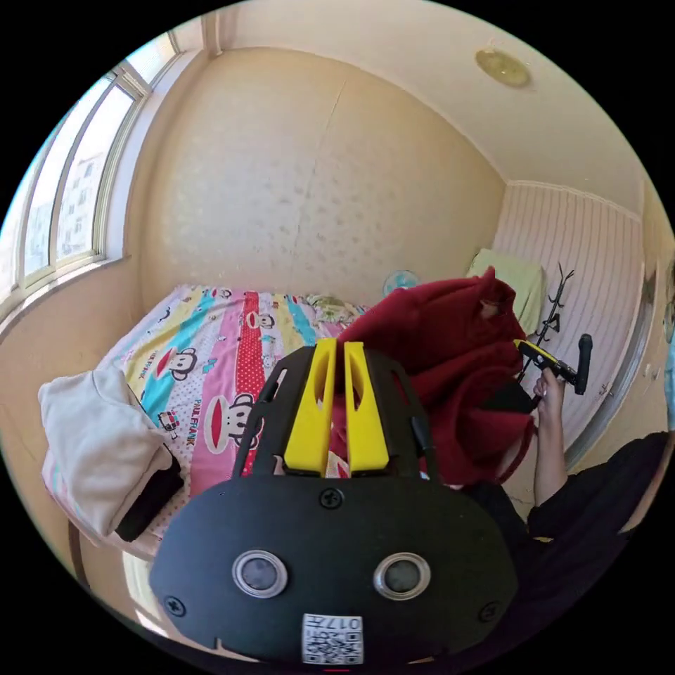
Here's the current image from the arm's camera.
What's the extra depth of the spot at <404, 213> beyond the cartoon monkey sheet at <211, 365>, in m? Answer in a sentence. Along the optical axis, the spot at <404, 213> lies beyond the cartoon monkey sheet at <211, 365> by 0.94 meters.
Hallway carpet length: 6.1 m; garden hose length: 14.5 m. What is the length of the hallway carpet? The hallway carpet is 6.1 m long.
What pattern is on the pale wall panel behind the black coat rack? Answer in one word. Stripes
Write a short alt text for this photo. Handling clothes over a bed with grippers
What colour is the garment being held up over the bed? The garment is dark red.
